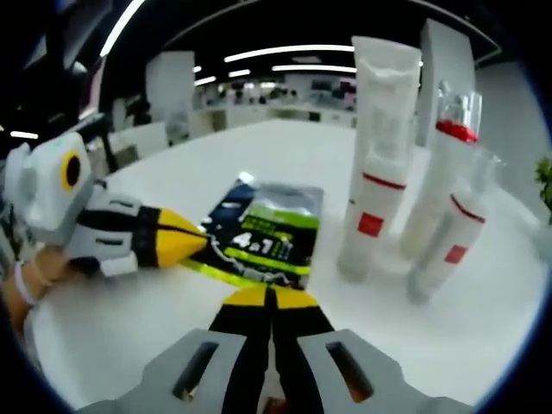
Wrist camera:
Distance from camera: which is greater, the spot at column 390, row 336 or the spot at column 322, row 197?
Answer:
spot at column 322, row 197
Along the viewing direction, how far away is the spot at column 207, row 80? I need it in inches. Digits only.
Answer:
155.2
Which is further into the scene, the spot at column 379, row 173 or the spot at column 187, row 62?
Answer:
spot at column 187, row 62
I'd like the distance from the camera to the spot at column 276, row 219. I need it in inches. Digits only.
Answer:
7.8
